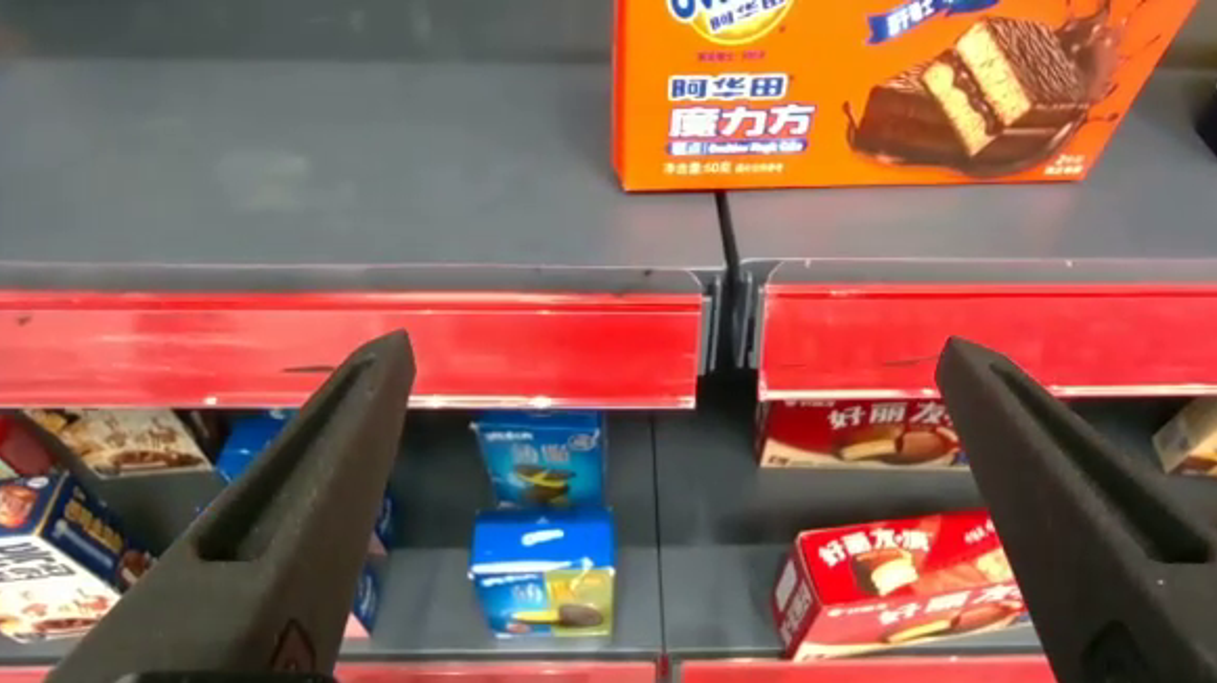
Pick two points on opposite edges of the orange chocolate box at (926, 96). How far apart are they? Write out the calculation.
Actual size ≈ 17.5 cm
Edges: (612, 96), (1136, 96)
Size in the image = 1136 − 612 = 524 px
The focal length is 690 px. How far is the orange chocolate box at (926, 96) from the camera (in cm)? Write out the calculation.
Distance = focal length × actual size / size in the image = 690 × 17.5 / 524 = 23.0 cm
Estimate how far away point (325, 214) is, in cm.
24.2
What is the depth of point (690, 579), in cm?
59.1
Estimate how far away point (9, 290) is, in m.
0.225
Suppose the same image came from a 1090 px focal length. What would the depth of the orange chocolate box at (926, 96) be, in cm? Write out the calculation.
Distance = focal length × actual size / size in the image = 1090 × 17.5 / 524 = 36.4 cm
